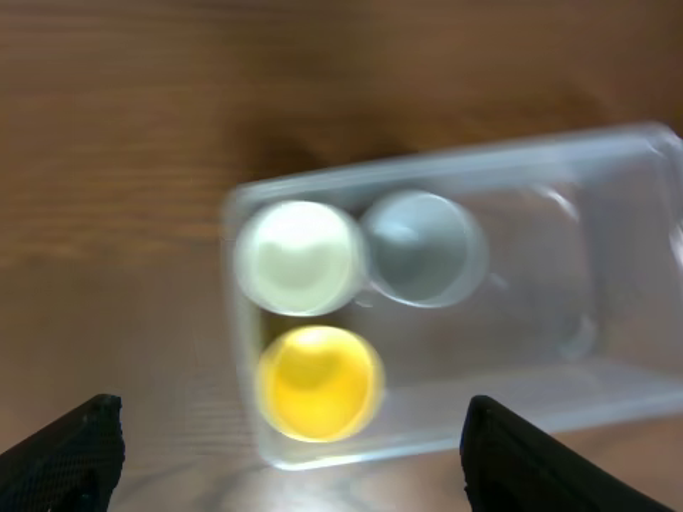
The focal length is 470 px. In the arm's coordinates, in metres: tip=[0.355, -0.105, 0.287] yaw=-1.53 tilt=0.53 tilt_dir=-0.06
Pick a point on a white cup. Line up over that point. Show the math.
White cup: pixel (299, 249)
Going straight down, the gripper lands at: (272, 324)
Offset right in the picture: about 0.017 m
Offset up in the picture: about 0.056 m
Picture right, in the arm's axes = (cos(yaw), sin(yaw)) = (cos(-1.53), sin(-1.53)) = (0.041, -0.999)
Picture up, in the arm's axes = (-sin(yaw), cos(yaw)) = (0.999, 0.041)
Move = offset right * picture right + offset up * picture up = 0.017 * (0.041, -0.999) + 0.056 * (0.999, 0.041) = (0.057, -0.015) m
New position = tip + move = (0.355, -0.105) + (0.057, -0.015) = (0.412, -0.120) m
Distance to move = sqrt(0.057^2 + (-0.015)^2) = 0.059 m
Already lined up (within 0.02 m)? 0.059 >= 0.02, so no
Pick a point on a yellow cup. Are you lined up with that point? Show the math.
Yellow cup: pixel (320, 369)
Going straight down, the gripper lands at: (272, 324)
Offset right in the picture: about 0.033 m
Offset up in the picture: about -0.025 m
Picture right, in the arm's axes = (cos(yaw), sin(yaw)) = (cos(-1.53), sin(-1.53)) = (0.041, -0.999)
Picture up, in the arm's axes = (-sin(yaw), cos(yaw)) = (0.999, 0.041)
Move = offset right * picture right + offset up * picture up = 0.033 * (0.041, -0.999) + (-0.025) * (0.999, 0.041) = (-0.024, -0.034) m
New position = tip + move = (0.355, -0.105) + (-0.024, -0.034) = (0.331, -0.139) m
Distance to move = sqrt((-0.024)^2 + (-0.034)^2) = 0.042 m
Lined up (within 0.02 m)? 0.042 >= 0.02, so no
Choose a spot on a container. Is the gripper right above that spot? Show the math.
Container: pixel (584, 336)
Going straight down, the gripper lands at: (272, 324)
Offset right in the picture: about 0.274 m
Offset up in the picture: about -0.009 m
Picture right, in the arm's axes = (cos(yaw), sin(yaw)) = (cos(-1.53), sin(-1.53)) = (0.041, -0.999)
Picture up, in the arm's axes = (-sin(yaw), cos(yaw)) = (0.999, 0.041)
Move = offset right * picture right + offset up * picture up = 0.274 * (0.041, -0.999) + (-0.009) * (0.999, 0.041) = (0.002, -0.274) m
New position = tip + move = (0.355, -0.105) + (0.002, -0.274) = (0.357, -0.379) m
Distance to move = sqrt(0.002^2 + (-0.274)^2) = 0.274 m
Lined up (within 0.02 m)? 0.274 >= 0.02, so no
